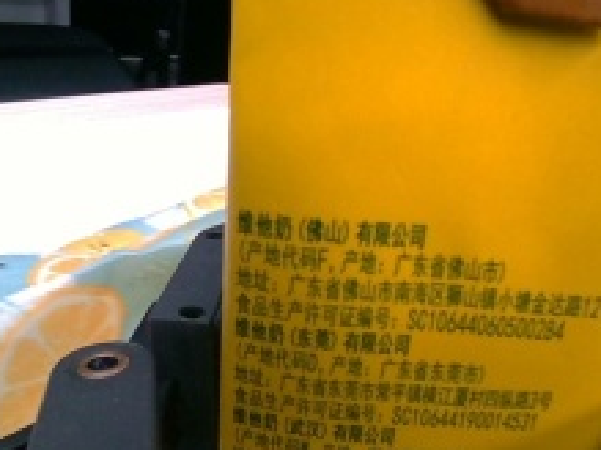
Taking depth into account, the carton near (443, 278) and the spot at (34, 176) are 34 cm apart.
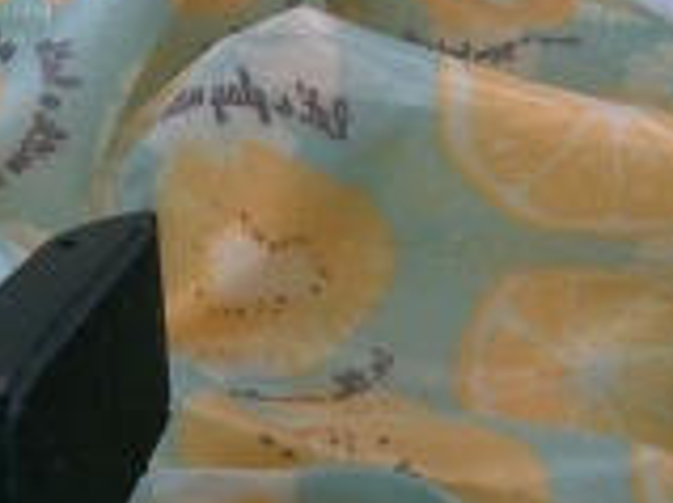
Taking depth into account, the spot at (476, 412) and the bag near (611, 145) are 5 cm apart.
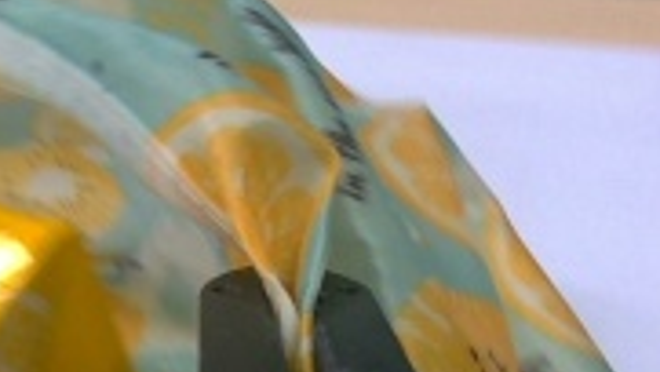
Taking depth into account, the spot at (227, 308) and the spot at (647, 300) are 19 cm apart.
